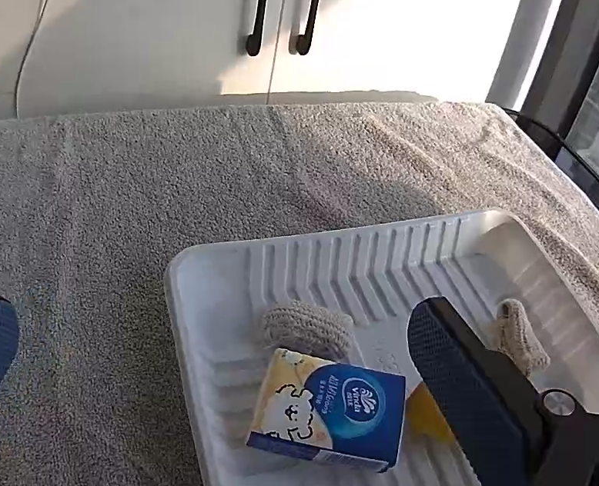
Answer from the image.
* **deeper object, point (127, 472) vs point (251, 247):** point (251, 247)
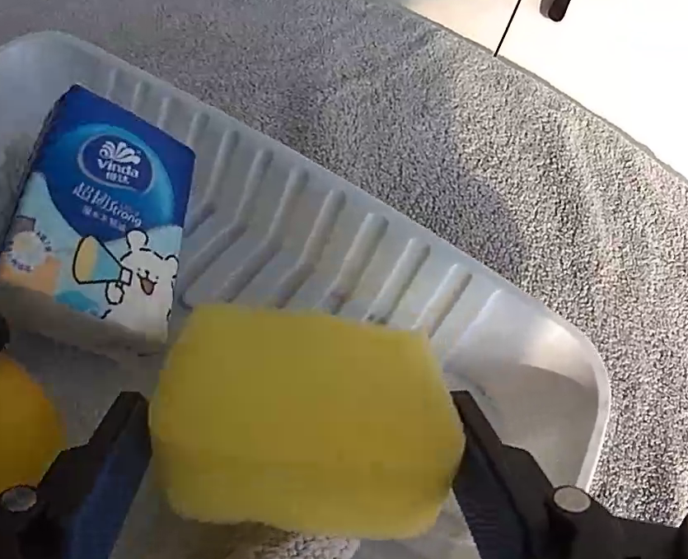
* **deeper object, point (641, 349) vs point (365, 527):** point (641, 349)
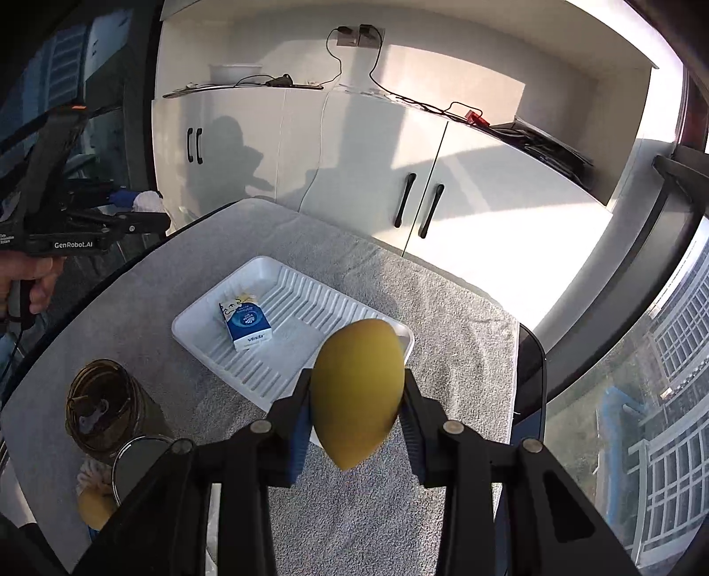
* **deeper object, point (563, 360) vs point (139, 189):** point (139, 189)
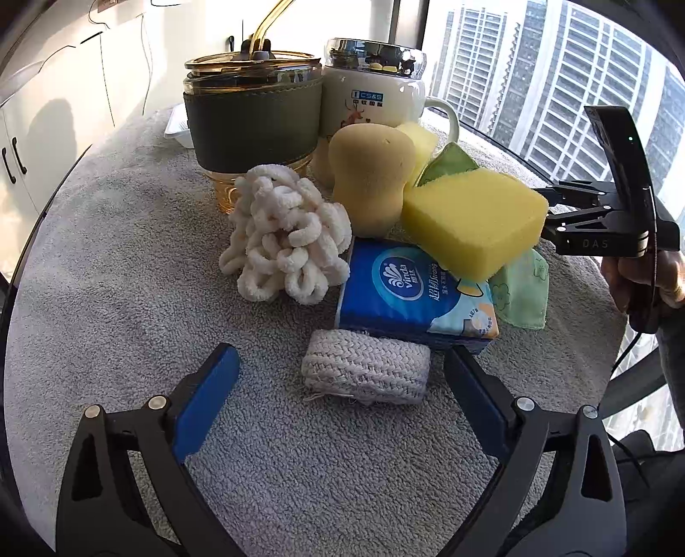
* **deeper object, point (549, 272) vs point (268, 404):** point (549, 272)
